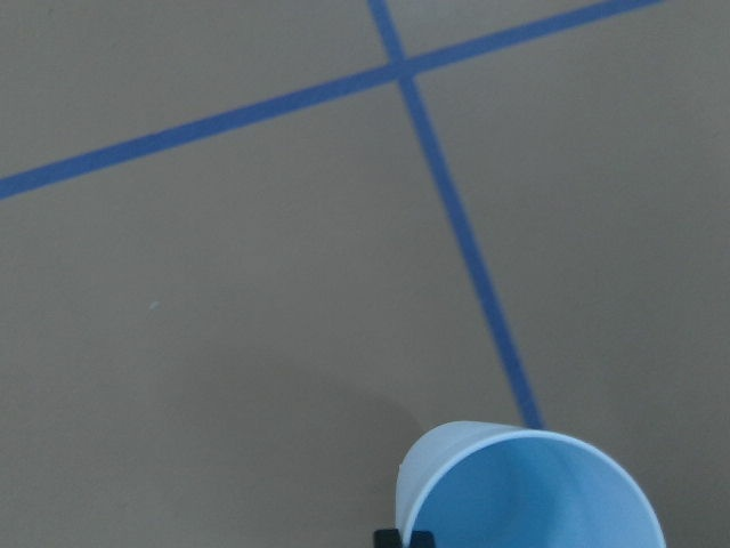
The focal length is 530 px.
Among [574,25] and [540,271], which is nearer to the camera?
[540,271]

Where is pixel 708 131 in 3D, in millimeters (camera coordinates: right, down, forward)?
(200, -84, 306)

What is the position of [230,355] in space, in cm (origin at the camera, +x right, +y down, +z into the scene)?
(-6.5, 3.8, 25.6)

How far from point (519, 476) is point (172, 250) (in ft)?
0.633

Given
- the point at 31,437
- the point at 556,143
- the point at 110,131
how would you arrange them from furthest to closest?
the point at 556,143, the point at 110,131, the point at 31,437

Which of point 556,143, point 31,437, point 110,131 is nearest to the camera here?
point 31,437

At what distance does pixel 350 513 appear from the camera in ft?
0.832

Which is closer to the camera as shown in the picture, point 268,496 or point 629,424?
point 268,496

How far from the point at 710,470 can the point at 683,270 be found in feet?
0.358

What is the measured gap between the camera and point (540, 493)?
22.4 cm

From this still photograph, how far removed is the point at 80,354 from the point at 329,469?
0.424ft

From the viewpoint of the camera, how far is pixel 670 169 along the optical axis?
0.984ft

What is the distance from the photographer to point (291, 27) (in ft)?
0.922

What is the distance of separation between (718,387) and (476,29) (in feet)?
0.784

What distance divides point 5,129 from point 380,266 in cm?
19.5

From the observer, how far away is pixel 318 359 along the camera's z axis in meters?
0.261

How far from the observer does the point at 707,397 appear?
0.944 feet

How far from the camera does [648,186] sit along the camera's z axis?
297 millimetres

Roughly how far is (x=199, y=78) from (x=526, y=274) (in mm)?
198

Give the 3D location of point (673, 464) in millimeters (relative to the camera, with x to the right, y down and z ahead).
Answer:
(164, 100, 281)

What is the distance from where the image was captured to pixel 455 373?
0.269 metres

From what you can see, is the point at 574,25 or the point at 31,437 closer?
the point at 31,437

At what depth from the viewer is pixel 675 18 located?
314 millimetres
